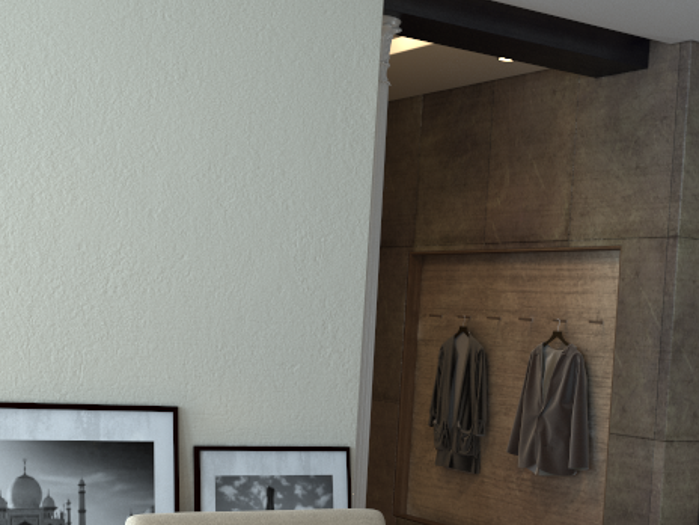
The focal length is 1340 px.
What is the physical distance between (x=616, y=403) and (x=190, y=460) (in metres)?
2.57

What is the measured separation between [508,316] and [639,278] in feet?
4.00

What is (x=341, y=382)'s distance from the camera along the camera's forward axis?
5525 millimetres

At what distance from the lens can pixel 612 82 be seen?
704 cm

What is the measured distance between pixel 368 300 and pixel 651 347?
1.54 meters

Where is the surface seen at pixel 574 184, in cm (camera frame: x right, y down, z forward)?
(122, -42, 723)

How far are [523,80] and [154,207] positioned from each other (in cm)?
322

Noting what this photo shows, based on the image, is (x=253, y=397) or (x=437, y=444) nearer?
(x=253, y=397)

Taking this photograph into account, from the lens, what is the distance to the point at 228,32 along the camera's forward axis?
5.29 meters

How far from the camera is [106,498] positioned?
4.91m

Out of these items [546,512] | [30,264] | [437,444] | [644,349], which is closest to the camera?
[30,264]

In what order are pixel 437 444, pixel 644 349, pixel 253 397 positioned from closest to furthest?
pixel 253 397
pixel 644 349
pixel 437 444

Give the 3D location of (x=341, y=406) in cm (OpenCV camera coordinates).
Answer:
(-3, 60, 553)

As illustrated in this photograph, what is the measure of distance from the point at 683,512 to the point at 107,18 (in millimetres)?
3644

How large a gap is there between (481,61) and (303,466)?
2.96 m

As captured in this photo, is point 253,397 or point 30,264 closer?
point 30,264

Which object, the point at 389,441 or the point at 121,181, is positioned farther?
the point at 389,441

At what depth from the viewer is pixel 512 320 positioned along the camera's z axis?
7.76 meters

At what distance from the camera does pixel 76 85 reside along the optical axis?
196 inches

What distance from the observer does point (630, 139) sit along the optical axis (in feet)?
22.6

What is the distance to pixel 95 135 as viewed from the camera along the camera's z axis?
5.00 metres

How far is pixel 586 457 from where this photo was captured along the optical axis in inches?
275

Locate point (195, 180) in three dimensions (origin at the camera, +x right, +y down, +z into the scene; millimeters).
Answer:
(-589, -311, 5203)
